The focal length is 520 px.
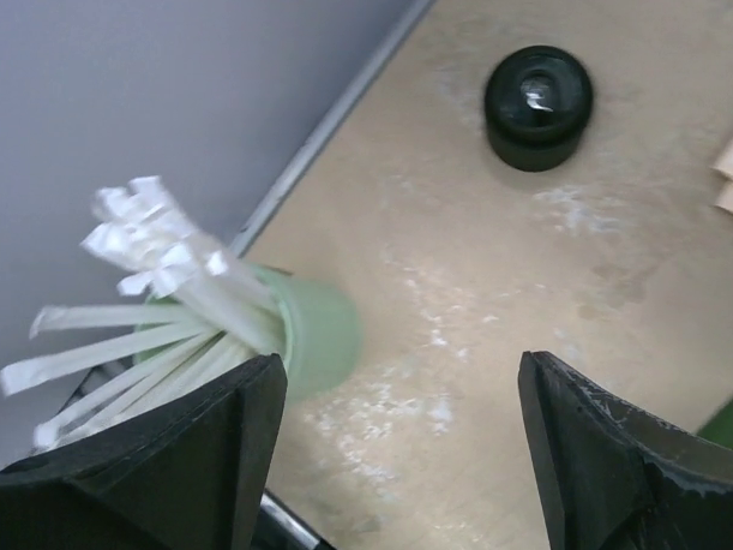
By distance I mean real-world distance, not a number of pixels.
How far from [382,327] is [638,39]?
0.342m

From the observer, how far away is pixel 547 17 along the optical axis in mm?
451

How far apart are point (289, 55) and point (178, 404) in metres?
0.405

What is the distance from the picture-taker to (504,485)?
418 millimetres

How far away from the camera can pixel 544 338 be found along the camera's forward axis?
42.2 centimetres

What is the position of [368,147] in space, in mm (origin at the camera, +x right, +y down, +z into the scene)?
(4, -118, 480)

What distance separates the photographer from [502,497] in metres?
0.417

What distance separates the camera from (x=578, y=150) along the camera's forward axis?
16.98 inches

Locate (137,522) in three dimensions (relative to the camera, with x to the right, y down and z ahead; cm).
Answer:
(-3.2, 3.5, 7.8)

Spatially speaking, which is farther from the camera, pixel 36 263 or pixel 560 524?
pixel 36 263

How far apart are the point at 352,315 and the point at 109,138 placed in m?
0.220

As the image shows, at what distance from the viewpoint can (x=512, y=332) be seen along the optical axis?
0.430 metres

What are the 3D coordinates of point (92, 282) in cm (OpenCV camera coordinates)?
(-21.7, 0.6, 44.1)

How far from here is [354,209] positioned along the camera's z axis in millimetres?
477

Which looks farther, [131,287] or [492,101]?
[492,101]

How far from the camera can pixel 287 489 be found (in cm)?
46.4

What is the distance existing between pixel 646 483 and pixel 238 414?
0.265 ft

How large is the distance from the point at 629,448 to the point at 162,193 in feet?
0.792

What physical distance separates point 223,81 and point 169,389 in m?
0.235

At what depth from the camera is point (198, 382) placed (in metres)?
0.329

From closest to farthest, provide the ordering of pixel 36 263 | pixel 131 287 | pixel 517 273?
pixel 131 287, pixel 36 263, pixel 517 273

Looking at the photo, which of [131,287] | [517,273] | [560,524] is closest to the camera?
[560,524]
